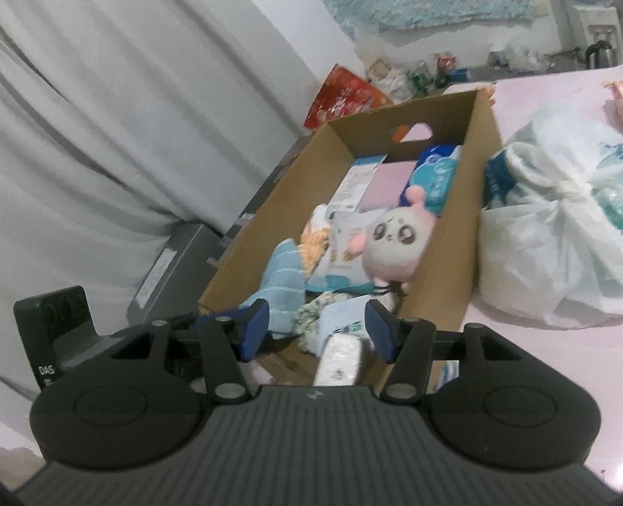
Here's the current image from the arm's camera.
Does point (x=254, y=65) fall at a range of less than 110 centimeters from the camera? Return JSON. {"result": false}
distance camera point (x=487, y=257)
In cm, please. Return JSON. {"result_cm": 24.7}
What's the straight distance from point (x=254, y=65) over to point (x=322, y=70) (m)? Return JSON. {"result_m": 0.395}
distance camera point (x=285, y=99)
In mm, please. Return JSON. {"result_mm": 1601}
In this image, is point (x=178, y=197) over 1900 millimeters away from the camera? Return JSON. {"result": false}
